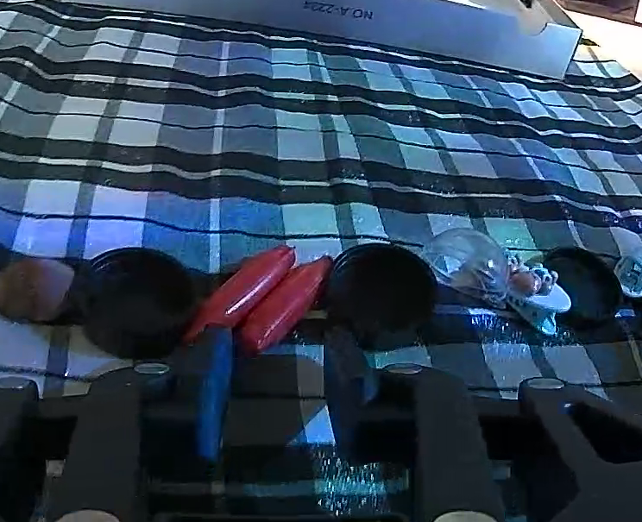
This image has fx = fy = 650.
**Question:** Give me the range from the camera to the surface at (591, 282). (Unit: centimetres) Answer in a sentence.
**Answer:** From where the picture was taken, the surface at (591, 282) is about 22.0 centimetres away.

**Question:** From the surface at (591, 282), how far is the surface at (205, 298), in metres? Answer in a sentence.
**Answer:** In the real scene, the surface at (591, 282) and the surface at (205, 298) are separated by 0.136 metres, point to point.

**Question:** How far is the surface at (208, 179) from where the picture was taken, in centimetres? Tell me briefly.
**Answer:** The surface at (208, 179) is at a depth of 22.7 centimetres.

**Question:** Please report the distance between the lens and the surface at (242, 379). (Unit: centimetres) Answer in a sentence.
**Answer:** Along the camera's viewing axis, the surface at (242, 379) is 17.0 centimetres out.

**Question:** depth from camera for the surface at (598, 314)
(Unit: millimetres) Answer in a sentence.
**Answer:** Relative to the camera, the surface at (598, 314) sits at a depth of 211 millimetres.

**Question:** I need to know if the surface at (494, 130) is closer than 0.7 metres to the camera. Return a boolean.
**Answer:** True

